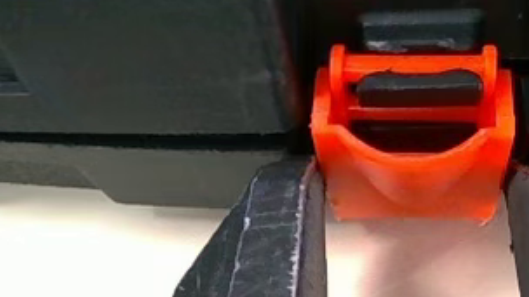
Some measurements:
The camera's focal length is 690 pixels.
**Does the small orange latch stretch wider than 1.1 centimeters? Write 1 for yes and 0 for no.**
1

